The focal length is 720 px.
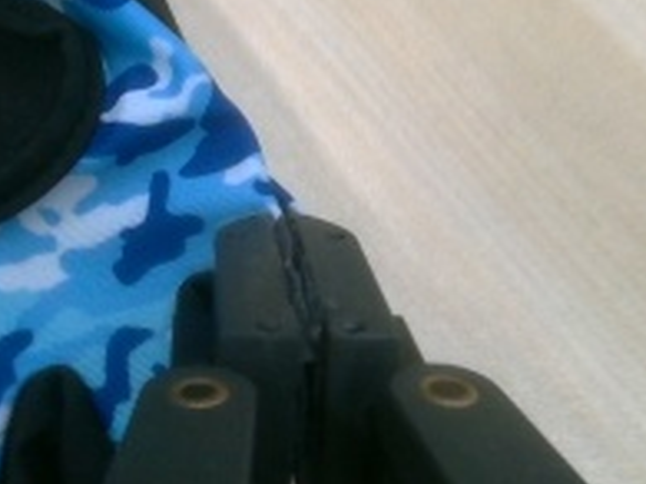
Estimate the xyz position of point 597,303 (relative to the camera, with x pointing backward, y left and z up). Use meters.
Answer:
(-0.137, -0.048, -0.011)

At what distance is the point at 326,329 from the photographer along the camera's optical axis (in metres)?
0.077

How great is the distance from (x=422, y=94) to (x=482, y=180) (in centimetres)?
2.1

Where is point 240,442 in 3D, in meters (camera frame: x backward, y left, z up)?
(-0.061, 0.007, -0.017)

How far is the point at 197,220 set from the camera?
0.305 feet

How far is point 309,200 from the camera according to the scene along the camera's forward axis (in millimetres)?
138

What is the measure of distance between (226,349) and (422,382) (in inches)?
0.77

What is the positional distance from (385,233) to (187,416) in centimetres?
7.9

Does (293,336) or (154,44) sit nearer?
(293,336)

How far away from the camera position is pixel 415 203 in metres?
0.140

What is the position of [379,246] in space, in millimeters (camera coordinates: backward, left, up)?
(-137, -10, -1)

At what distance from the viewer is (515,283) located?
13.7cm

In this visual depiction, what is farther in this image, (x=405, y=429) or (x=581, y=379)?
(x=581, y=379)

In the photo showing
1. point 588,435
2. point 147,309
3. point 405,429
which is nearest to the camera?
point 405,429

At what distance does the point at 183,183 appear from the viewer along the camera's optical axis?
99 mm

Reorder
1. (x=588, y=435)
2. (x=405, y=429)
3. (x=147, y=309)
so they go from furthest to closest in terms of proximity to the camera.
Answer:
(x=588, y=435) → (x=147, y=309) → (x=405, y=429)

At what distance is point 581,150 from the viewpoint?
0.478 feet

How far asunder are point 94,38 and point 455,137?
7.2 cm

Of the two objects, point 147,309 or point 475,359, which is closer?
point 147,309

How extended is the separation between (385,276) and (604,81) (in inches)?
2.35

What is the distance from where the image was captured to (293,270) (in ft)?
0.288

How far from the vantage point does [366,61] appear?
0.148 meters

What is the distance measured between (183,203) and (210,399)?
1.40 inches
